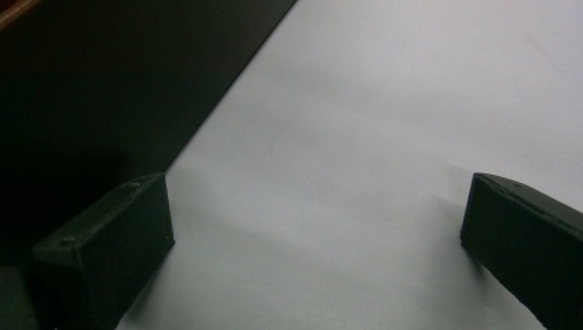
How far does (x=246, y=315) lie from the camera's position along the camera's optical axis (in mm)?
72

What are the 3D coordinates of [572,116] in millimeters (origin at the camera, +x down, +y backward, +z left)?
(-15, -93, -88)

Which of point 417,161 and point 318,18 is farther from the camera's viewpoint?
point 318,18

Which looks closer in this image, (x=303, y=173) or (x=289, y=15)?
(x=303, y=173)

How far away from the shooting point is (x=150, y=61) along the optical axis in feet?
0.21

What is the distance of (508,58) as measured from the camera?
0.348 feet

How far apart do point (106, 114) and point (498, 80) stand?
117mm

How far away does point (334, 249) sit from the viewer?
3.05 inches

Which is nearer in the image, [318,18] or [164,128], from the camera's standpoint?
[164,128]

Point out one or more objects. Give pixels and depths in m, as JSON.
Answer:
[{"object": "dark tray wall", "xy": [103, 83], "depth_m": 0.054}]

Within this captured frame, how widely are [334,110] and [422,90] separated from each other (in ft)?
0.10

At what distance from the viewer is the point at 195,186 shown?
8.8 cm

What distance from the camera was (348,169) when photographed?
0.289 feet

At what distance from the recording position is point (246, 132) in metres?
0.10

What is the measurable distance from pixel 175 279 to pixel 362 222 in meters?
0.05

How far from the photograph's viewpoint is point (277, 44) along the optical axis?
4.52 inches

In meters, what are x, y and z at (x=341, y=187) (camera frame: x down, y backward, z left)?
(0.007, -0.085, -0.014)
